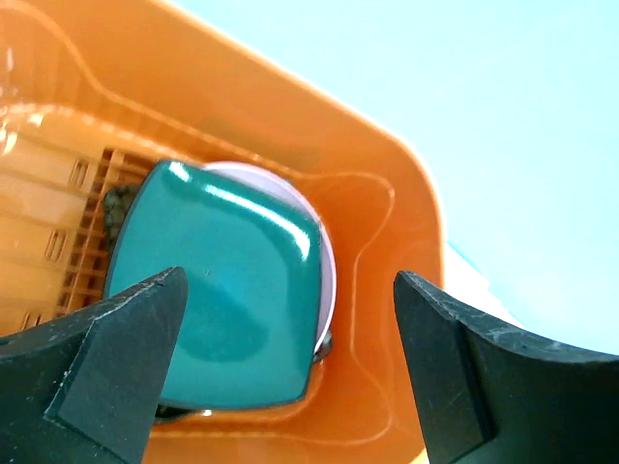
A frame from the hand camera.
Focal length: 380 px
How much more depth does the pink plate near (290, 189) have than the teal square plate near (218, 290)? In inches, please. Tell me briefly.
Around 3.2 inches deeper.
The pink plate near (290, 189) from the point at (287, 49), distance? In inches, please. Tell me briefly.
7.1 inches or so.
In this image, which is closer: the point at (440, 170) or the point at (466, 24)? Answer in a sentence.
It looks like the point at (466, 24) is nearer.
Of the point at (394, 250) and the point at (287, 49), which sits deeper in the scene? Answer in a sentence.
That would be the point at (287, 49).
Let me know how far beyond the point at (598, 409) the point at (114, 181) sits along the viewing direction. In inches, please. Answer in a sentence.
It's 10.8 inches deeper.
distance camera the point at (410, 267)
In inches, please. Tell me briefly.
14.1 inches.
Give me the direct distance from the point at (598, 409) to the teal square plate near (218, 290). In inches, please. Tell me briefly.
Roughly 10.7 inches.
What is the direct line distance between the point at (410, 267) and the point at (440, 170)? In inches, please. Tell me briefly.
Just about 8.6 inches.
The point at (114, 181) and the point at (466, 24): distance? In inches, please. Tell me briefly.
About 13.9 inches apart.
